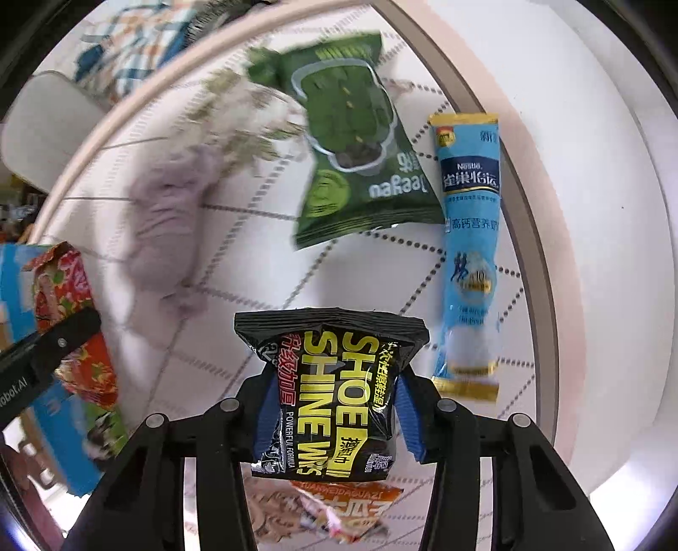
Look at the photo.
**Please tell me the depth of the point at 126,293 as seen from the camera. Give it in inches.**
6.4 in

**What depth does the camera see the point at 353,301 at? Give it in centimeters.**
14.2 cm

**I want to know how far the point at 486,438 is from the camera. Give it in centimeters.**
6.1 cm

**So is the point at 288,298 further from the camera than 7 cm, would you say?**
yes

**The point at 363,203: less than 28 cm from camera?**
yes

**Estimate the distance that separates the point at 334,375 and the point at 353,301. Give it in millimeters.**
56 mm

